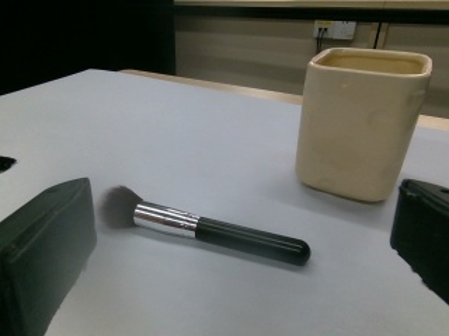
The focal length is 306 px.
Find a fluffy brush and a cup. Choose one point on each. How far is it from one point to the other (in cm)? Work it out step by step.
Fluffy brush: at (211, 230), depth ≈ 21.6 cm
Cup: at (363, 122), depth ≈ 21.8 cm
Difference in the image plane ≈ 13.4 cm
Depth difference = 21.8 − 21.6 = 0.2 cm
Distance = √(difference in the image plane² + depth difference²) = √(13.4² + 0.2²) = 13.4 cm
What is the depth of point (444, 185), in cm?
27.4
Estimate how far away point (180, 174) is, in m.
0.304
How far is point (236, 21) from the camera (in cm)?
153.6
